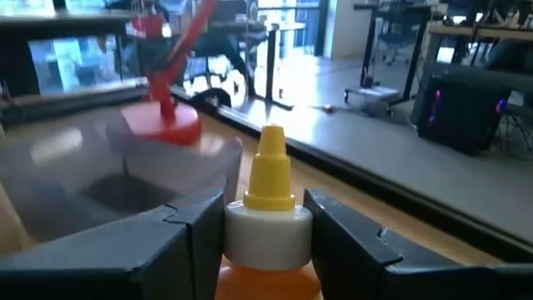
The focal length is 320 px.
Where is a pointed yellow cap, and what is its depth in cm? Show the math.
Pixel: (267, 197)
Endpoints: (268, 125), (268, 210)
Span in the image = 210 − 125 = 85 px
True span ≈ 2.4 cm
Depth = focal length × true span ÷ span in the image = 320 × 2.4 ÷ 85 = 9.0 cm
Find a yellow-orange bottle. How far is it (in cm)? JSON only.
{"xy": [267, 285], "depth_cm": 8.6}
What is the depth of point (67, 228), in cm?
24.7
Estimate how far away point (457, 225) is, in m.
0.30
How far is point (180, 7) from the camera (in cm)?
52.8
